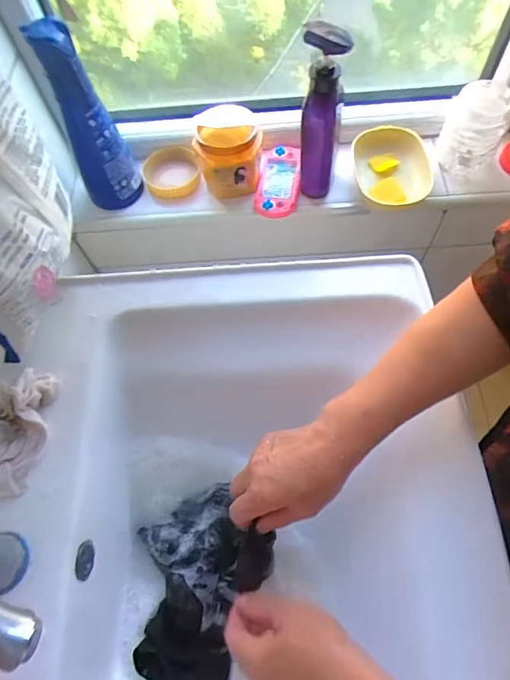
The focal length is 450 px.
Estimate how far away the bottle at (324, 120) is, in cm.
58.4
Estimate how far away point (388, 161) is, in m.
0.667
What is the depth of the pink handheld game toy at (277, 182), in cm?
69.2
